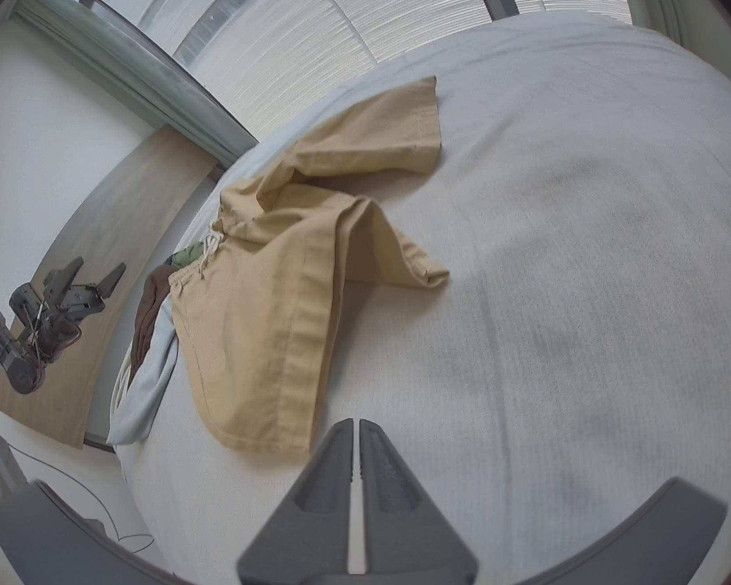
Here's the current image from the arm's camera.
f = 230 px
Operator: Of pixel (185,423) and pixel (194,174), which has the smaller depth?
Robot: Pixel (185,423)
Operator: Of pixel (439,298) and pixel (214,448), which has the smaller depth?
Robot: Pixel (439,298)
Operator: Of pixel (245,376) and pixel (198,454), which has the smaller depth?
Robot: Pixel (245,376)
Operator: What's the distance from my viewpoint to pixel (542,439)?
Robot: 0.072 m
Operator: Any idea how far pixel (198,454) is from pixel (439,298)?
Robot: 0.270 m
Operator: Please compute the straight-line distance between pixel (245,376) and pixel (542,439).
Robot: 0.148 m
Operator: What is the Euclidean distance between pixel (185,423) and pixel (194,174)?
Robot: 1.306 m
